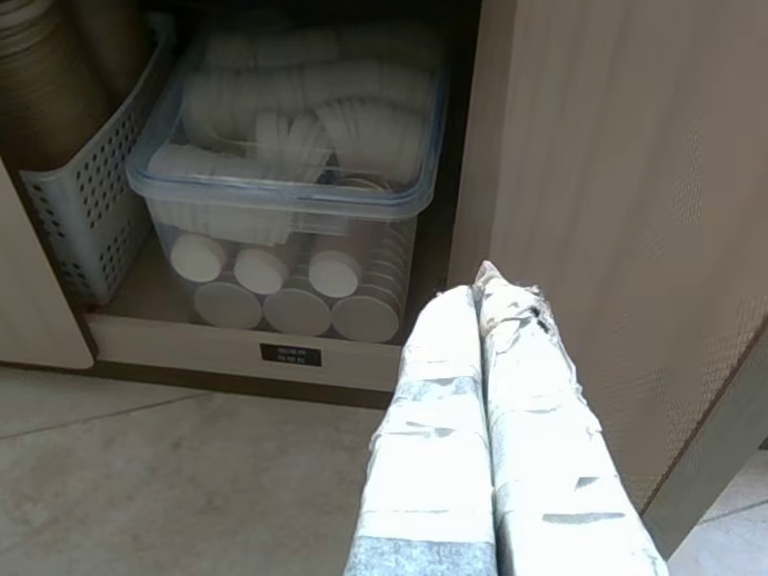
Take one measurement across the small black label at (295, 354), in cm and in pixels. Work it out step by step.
True size ≈ 6.8 cm
Opposite edges: (262, 351), (321, 358)
Apparent size = √((321 − 262)² + (358 − 351)²) = 59 px
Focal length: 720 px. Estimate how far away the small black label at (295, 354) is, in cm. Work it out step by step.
Depth = focal length × true size ÷ apparent size = 720 × 6.8 ÷ 59 = 83.0 cm
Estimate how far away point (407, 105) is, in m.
0.795
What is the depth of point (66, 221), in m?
0.748
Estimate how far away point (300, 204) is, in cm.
66.0
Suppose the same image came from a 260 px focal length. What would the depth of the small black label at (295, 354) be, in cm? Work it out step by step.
Depth = focal length × true size ÷ apparent size = 260 × 6.8 ÷ 59 = 30.0 cm
